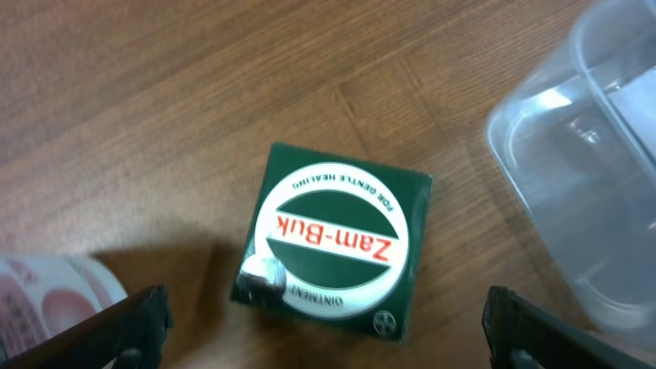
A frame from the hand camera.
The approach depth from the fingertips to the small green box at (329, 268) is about 25 millimetres.
